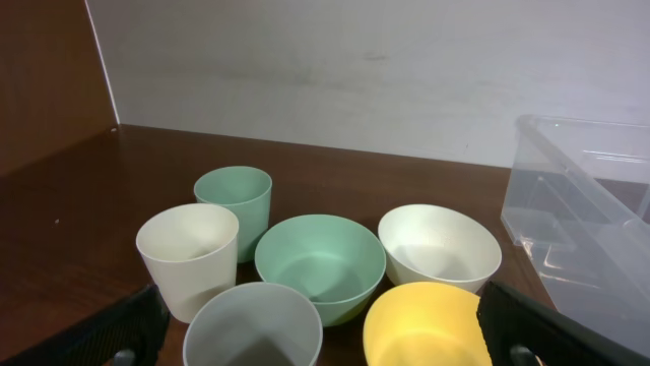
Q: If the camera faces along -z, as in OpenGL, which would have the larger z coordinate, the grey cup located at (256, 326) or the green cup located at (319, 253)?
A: the grey cup
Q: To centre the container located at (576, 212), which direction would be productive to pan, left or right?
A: right
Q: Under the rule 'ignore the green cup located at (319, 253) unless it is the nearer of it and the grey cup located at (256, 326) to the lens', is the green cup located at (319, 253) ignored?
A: yes
